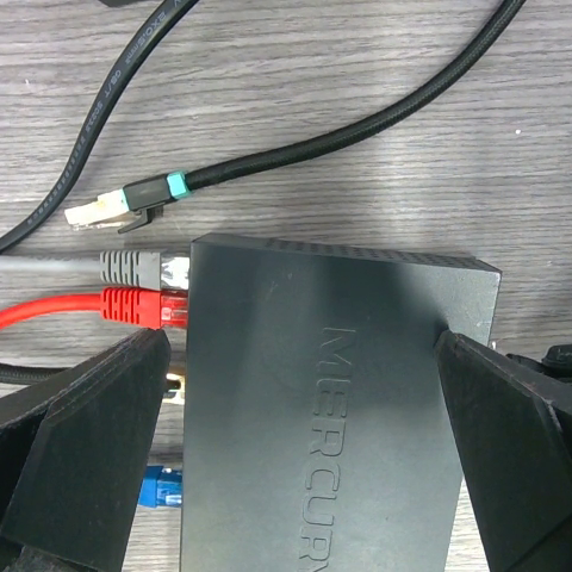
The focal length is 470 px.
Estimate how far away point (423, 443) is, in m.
0.160
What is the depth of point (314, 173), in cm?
16.5
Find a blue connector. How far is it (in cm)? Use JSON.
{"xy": [162, 483], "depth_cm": 17.5}
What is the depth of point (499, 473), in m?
0.104
